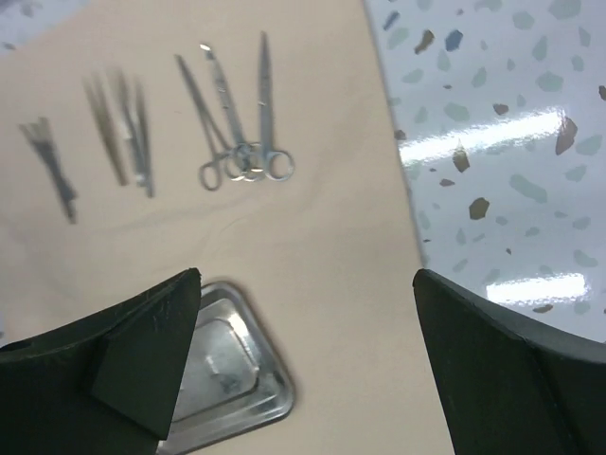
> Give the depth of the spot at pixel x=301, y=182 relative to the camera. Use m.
Seen from the camera, the spot at pixel x=301, y=182 lies at a depth of 0.354 m.
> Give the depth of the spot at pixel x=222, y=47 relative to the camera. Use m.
Seen from the camera, the spot at pixel x=222, y=47 lies at a depth of 0.361 m.
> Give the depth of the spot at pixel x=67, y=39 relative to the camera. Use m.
Seen from the camera, the spot at pixel x=67, y=39 lies at a depth of 0.426 m.
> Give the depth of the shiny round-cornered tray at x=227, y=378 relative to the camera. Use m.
Seen from the camera, the shiny round-cornered tray at x=227, y=378 lies at a depth of 0.416 m.
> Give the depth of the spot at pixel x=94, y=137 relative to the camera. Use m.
Seen from the camera, the spot at pixel x=94, y=137 lies at a depth of 0.432 m.
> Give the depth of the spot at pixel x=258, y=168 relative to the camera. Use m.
Seen from the camera, the spot at pixel x=258, y=168 lies at a depth of 0.366 m.
